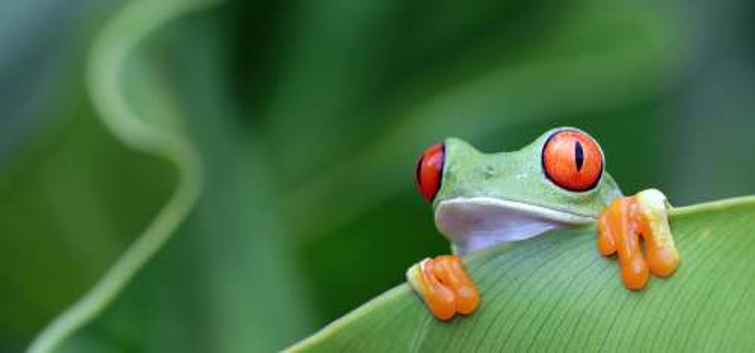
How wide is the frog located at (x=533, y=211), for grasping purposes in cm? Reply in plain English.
The real width of the frog located at (x=533, y=211) is roughly 2.4 centimetres.
